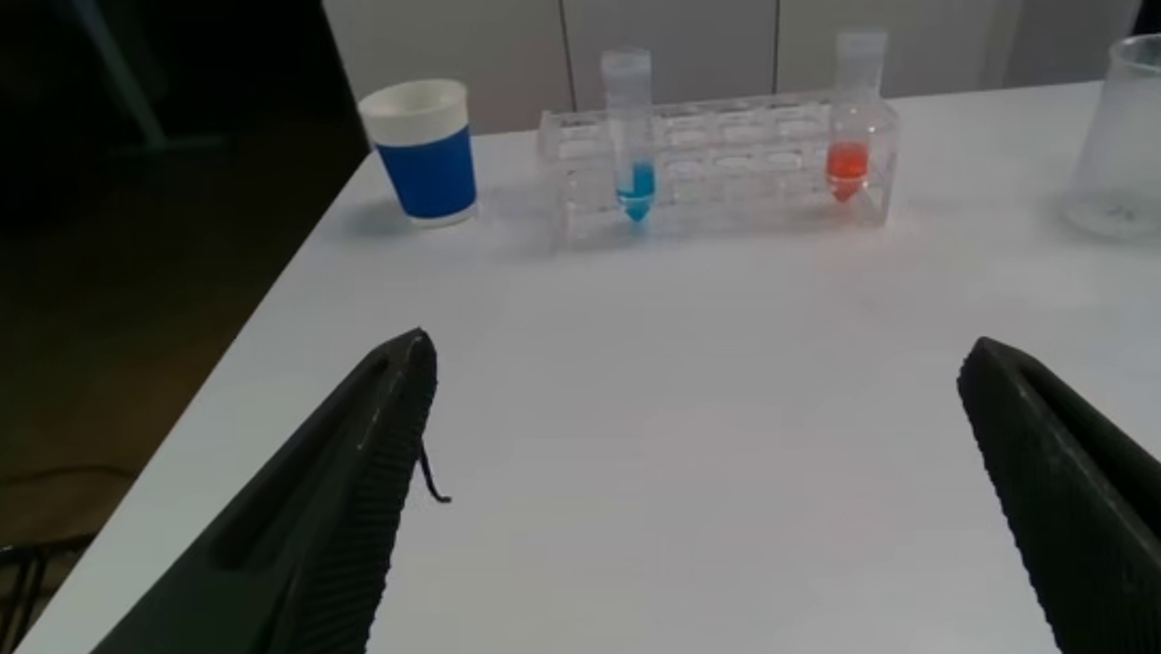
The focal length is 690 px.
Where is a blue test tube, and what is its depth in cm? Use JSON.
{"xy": [629, 60], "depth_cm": 43.5}
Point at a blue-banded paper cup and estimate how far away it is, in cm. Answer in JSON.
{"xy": [416, 120], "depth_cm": 47.8}
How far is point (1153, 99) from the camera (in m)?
0.398
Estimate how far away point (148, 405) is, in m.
1.685
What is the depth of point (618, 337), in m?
0.410
